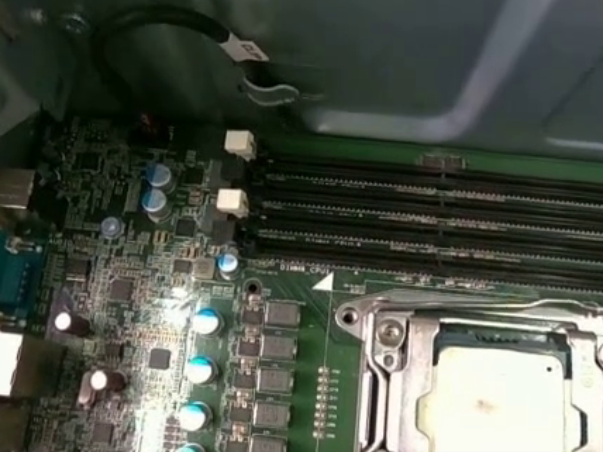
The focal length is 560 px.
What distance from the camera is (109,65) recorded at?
0.162m

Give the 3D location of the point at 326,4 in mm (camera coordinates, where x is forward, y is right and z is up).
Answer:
(143, 6, 55)

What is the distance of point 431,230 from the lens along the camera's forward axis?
0.186 metres

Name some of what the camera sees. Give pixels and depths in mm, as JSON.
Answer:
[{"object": "thin metal locking lever", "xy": [486, 302], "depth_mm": 177}, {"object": "case wall", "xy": [414, 9], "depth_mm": 141}, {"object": "cpu cover", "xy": [602, 397], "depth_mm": 165}]

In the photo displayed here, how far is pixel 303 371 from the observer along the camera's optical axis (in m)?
0.174

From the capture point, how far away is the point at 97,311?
0.590 ft

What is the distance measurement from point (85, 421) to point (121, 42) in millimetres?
114

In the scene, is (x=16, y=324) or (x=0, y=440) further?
(x=16, y=324)

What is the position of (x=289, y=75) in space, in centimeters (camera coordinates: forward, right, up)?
(17.4, -0.4, 4.6)

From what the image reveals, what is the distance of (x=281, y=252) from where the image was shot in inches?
7.27

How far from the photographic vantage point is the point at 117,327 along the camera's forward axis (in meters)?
0.179

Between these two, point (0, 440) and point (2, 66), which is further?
point (0, 440)

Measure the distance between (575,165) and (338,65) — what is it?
91 millimetres

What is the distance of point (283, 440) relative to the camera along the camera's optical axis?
16.5 cm

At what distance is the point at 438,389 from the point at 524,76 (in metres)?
0.094

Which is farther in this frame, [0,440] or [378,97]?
[378,97]

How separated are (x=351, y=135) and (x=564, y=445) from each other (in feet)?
0.397

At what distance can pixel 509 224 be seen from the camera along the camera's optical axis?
0.612ft
